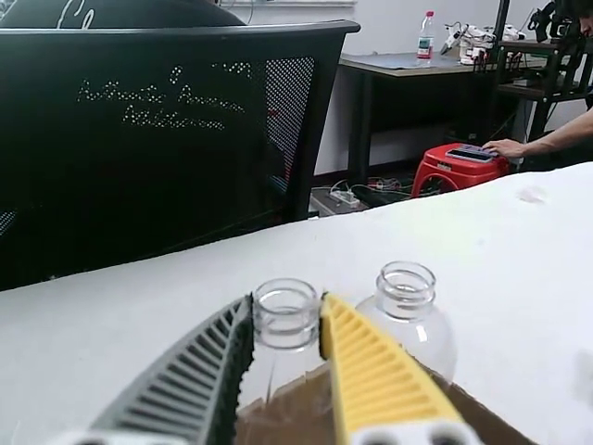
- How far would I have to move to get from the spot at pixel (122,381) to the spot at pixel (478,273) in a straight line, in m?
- 0.255 m
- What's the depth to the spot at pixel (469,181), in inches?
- 53.5 in
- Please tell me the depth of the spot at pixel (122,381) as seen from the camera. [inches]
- 9.5 in
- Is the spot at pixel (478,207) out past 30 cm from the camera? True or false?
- True
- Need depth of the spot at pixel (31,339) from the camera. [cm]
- 27.4 cm
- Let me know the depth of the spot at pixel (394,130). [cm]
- 196.8 cm
